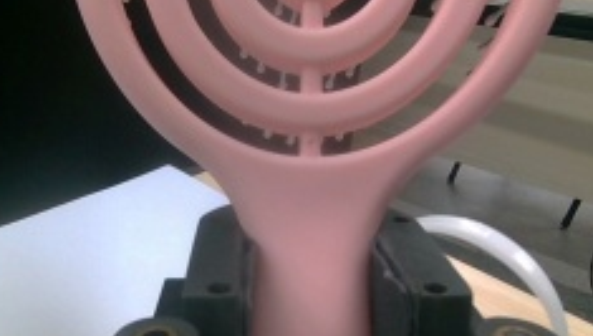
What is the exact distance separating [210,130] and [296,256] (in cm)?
2.4

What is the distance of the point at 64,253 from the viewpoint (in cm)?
45.0

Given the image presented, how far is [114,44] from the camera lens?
80 millimetres

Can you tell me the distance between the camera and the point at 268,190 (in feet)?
0.29

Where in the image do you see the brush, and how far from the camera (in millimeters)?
(314, 332), 87 millimeters

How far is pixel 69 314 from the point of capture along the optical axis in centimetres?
37.8

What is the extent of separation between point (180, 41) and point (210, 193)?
0.47 meters

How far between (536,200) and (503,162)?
46.9 cm

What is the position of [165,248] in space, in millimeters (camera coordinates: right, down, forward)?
(-112, 69, 456)

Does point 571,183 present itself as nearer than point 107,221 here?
No

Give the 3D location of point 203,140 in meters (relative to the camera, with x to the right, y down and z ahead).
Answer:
(-0.015, -0.004, 0.085)

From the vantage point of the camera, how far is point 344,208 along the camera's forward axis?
0.287ft

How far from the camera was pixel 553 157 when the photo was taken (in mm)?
1419

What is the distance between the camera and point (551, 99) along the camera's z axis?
4.521ft

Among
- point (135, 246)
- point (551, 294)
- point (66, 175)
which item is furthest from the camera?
point (66, 175)

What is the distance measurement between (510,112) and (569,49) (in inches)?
8.19

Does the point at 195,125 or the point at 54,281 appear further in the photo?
the point at 54,281

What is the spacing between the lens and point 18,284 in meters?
0.41
